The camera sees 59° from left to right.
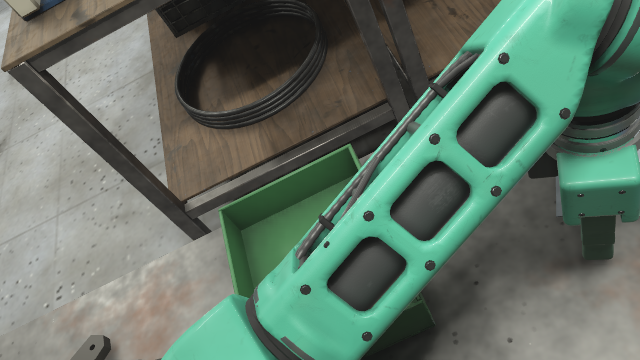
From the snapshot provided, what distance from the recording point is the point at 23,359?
2.171ft

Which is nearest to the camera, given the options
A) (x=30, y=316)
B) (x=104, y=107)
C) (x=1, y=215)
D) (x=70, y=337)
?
(x=70, y=337)

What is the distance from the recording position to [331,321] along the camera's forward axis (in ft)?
1.01

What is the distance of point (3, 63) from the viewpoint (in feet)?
3.77

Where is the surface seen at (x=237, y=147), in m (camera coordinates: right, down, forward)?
(-0.241, -0.095, 1.652)

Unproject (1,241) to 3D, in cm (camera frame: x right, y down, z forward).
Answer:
(-126.0, 24.3, 223.9)

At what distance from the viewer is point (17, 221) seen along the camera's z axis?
227.6 centimetres

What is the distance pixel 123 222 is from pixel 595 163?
6.215ft

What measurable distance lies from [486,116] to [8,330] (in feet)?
6.81

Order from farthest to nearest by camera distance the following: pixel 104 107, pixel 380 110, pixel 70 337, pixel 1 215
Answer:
pixel 104 107 → pixel 1 215 → pixel 380 110 → pixel 70 337

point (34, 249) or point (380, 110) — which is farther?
point (34, 249)

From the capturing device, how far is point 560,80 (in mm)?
287

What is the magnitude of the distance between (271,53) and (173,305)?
53.12 inches

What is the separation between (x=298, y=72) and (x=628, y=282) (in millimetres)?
1276

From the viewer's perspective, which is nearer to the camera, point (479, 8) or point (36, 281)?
point (479, 8)

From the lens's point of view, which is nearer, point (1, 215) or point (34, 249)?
point (34, 249)

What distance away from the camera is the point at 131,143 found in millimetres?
2290

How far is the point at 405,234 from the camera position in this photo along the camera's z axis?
0.30m

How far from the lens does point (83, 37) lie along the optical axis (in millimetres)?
1149

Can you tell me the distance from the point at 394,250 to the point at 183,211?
134.7 cm

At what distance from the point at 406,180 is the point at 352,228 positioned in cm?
3.8

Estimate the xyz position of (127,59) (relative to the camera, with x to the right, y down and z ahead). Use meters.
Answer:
(-0.914, -0.572, 2.689)

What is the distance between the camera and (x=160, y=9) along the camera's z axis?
6.690ft
